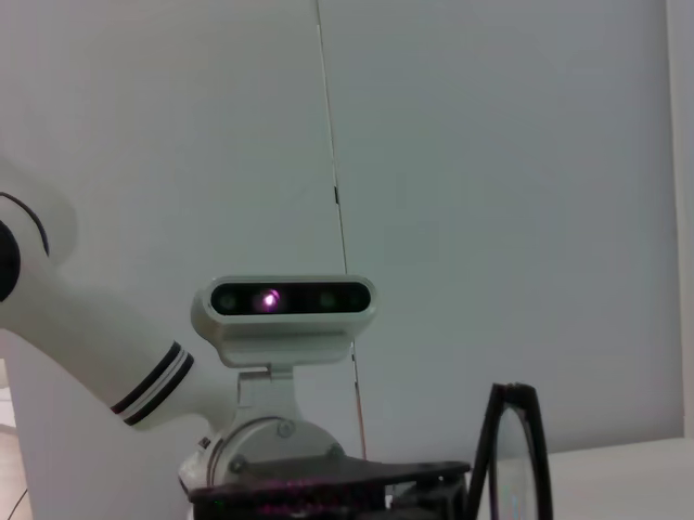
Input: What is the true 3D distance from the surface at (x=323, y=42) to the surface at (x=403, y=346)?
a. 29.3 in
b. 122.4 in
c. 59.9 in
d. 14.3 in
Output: d.
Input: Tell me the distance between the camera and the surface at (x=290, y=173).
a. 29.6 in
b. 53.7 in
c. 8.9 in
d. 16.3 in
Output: a.
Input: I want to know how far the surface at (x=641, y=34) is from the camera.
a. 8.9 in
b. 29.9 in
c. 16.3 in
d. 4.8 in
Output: b.
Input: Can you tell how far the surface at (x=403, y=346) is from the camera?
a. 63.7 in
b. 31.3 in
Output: b.
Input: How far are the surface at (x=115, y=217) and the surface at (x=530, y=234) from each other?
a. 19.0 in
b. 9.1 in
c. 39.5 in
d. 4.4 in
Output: a.
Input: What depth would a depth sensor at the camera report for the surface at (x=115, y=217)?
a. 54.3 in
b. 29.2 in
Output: b.
